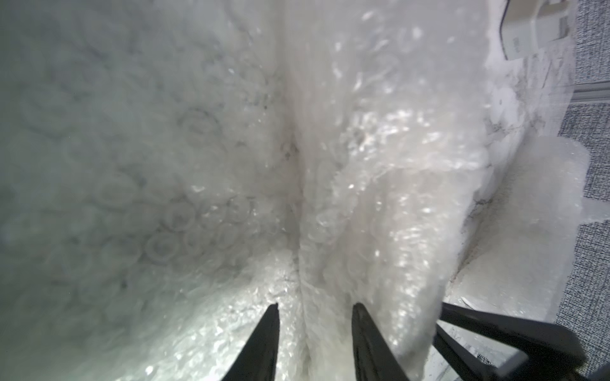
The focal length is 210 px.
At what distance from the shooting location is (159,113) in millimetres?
71

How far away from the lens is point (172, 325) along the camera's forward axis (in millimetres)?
89

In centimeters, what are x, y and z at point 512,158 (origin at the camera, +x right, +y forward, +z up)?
(31.6, 33.1, 5.1)

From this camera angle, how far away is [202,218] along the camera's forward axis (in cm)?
8.6

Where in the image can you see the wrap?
(329, 230)

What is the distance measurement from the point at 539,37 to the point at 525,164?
0.18 m

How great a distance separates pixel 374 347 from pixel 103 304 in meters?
0.09

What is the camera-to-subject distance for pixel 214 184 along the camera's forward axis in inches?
3.37

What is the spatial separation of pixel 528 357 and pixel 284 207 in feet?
0.50

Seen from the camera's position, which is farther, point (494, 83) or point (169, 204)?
point (494, 83)

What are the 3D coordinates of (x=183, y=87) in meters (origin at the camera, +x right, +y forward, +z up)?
(-0.043, 0.073, 0.034)

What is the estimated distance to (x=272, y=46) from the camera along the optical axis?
0.09 m

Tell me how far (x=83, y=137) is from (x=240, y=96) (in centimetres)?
4.9

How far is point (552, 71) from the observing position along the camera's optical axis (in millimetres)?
353

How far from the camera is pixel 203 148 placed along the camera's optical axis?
8.1 centimetres

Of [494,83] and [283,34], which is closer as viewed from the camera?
[283,34]

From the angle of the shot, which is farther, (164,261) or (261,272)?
(261,272)

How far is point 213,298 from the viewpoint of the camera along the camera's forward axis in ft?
0.32
